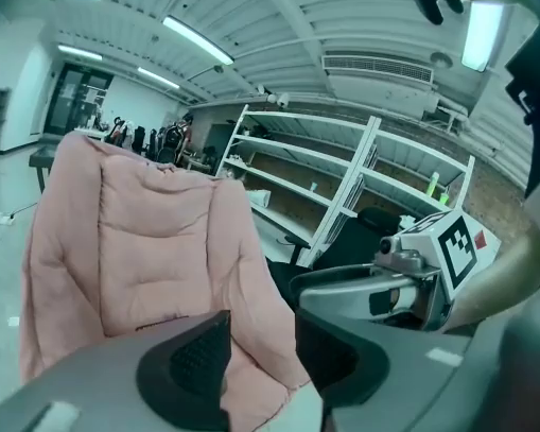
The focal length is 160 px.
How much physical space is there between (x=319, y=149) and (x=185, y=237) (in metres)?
2.405

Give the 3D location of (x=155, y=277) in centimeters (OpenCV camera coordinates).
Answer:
(-35.2, 18.4, 40.2)

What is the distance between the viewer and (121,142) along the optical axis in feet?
9.857

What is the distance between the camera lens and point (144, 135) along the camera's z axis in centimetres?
450.5

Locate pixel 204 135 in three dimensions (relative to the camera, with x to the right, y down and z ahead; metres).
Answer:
(-1.923, -2.448, 4.359)

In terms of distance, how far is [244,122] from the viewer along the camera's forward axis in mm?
2615

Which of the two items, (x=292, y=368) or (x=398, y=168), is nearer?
(x=292, y=368)

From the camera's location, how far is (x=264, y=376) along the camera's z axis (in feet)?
1.032

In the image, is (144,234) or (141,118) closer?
(144,234)

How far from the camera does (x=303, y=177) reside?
8.017ft

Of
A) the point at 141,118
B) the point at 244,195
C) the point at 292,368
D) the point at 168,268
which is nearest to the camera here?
the point at 292,368

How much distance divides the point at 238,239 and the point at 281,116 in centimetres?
211.9

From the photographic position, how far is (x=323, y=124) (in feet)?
5.901

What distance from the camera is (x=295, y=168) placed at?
100.01 inches

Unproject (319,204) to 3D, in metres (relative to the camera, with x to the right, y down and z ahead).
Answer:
(0.699, -0.170, 2.215)

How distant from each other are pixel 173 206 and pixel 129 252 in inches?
7.36

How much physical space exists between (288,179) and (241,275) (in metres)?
2.288

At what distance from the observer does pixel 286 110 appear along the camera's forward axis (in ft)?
9.268

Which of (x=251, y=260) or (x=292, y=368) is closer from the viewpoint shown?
(x=292, y=368)

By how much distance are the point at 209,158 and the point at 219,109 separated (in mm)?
1825

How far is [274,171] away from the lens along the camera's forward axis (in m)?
2.775

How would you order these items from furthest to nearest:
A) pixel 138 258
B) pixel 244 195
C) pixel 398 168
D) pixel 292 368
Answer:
pixel 398 168 > pixel 244 195 > pixel 138 258 > pixel 292 368

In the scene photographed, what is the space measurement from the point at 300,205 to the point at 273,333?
212.8 cm
